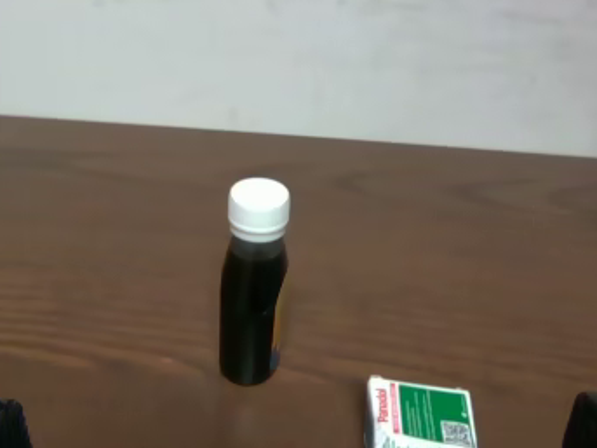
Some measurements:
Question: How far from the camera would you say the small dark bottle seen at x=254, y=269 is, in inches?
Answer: Somewhere near 11.0 in.

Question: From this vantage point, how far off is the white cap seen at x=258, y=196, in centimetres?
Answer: Roughly 27.0 cm from the viewpoint.

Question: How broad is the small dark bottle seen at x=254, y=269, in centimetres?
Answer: I'd estimate 3.2 cm.

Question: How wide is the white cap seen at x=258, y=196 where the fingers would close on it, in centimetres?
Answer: The white cap seen at x=258, y=196: about 2.8 cm.

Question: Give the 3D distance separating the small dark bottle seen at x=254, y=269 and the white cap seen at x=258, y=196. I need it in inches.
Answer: I'd say 1.5 in.

